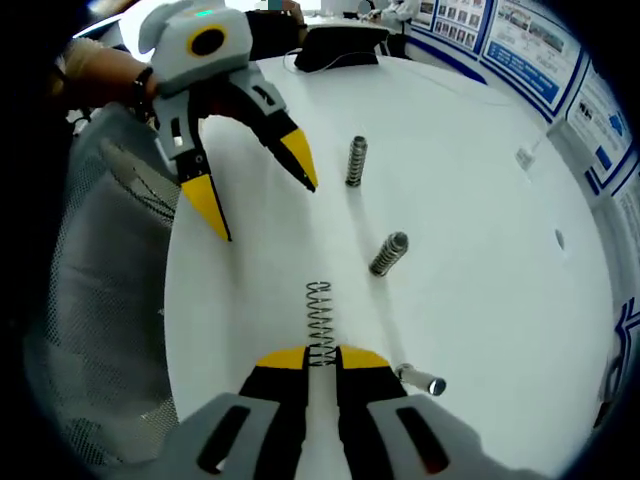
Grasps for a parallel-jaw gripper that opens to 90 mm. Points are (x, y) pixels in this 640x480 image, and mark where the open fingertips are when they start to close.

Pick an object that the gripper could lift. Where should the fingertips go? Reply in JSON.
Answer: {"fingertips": [[343, 146], [369, 185]]}

